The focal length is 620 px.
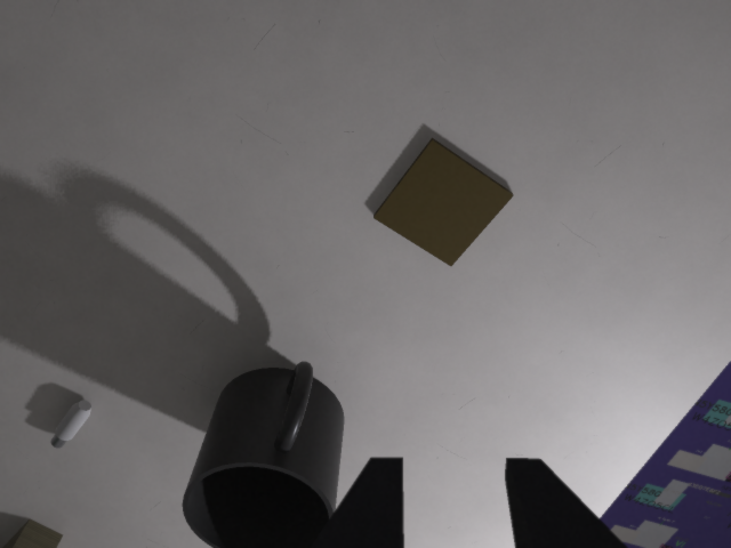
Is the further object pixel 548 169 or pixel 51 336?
pixel 51 336

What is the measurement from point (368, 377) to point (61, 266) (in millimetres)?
198

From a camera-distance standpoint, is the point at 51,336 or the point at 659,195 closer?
the point at 659,195

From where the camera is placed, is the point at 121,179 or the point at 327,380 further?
the point at 327,380

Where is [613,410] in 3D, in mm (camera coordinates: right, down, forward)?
(163, 89, 408)

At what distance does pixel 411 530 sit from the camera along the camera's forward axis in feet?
1.575

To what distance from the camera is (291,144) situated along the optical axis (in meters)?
0.323

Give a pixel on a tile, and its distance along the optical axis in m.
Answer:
(442, 203), 0.332 m

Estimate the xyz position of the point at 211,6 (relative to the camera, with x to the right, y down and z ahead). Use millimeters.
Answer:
(-71, -125, 290)

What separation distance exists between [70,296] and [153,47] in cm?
16.5

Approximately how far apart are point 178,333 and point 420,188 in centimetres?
17.9

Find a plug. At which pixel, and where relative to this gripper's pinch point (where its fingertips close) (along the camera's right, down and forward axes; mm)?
(71,422), offset (-214, 63, 299)

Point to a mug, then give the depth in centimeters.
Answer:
(257, 441), 34.7 centimeters

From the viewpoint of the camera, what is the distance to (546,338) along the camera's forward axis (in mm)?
380

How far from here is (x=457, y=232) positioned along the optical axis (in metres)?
0.341

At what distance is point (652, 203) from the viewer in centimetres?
33.1

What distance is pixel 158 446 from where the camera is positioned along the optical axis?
1.459ft

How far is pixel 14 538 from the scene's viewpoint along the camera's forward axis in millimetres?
495

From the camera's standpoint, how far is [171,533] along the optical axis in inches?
19.51

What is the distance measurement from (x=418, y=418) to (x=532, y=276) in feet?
0.422
